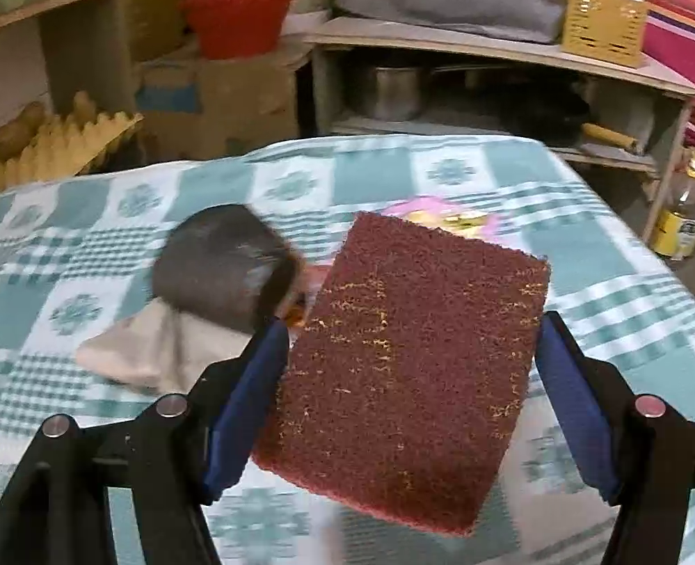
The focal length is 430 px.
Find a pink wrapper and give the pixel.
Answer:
[437,210]

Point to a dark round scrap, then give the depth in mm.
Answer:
[222, 268], 238 mm

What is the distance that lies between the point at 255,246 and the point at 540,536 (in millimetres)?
216

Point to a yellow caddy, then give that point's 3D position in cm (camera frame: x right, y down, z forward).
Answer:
(604, 21), at (44.9, -45.2, 55.5)

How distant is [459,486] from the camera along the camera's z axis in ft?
0.297

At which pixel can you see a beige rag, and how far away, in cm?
[159, 348], 23.1 cm

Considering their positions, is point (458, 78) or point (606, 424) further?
point (458, 78)

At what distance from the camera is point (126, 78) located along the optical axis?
67.3 cm

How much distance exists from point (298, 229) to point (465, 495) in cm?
29.3

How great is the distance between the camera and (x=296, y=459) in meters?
0.099

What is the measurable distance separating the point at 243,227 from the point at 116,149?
593mm

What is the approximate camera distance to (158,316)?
249 millimetres

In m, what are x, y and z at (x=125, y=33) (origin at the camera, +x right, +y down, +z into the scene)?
(-0.432, -0.429, 0.620)

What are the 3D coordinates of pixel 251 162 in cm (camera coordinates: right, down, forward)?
(-9.9, -11.8, 41.6)

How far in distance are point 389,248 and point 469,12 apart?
779 mm

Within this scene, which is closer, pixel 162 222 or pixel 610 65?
pixel 162 222

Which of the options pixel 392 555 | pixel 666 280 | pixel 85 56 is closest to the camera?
pixel 392 555

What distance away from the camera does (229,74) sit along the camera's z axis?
656 millimetres

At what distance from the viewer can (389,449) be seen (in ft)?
0.315

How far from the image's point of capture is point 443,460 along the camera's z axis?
3.67 inches

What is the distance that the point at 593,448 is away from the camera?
0.068m

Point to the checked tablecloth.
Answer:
(27,397)
